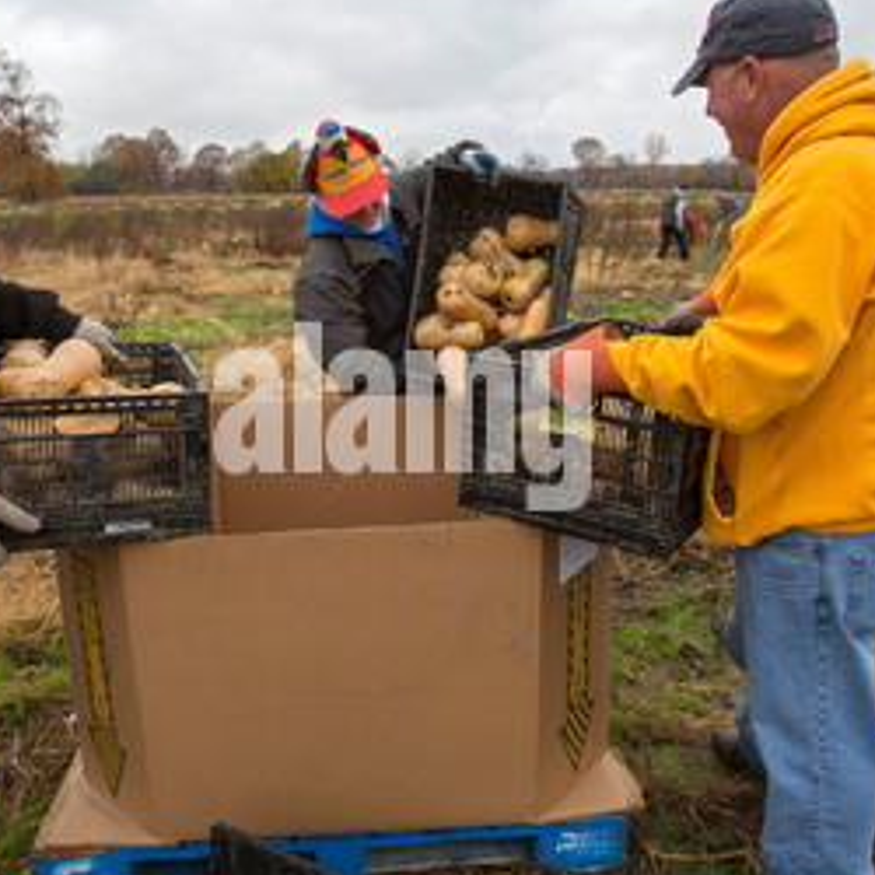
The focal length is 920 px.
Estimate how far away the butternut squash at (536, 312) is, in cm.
334.8
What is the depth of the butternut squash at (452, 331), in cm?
340.0
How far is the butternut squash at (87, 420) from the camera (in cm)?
207.6
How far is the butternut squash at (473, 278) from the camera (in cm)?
342.4
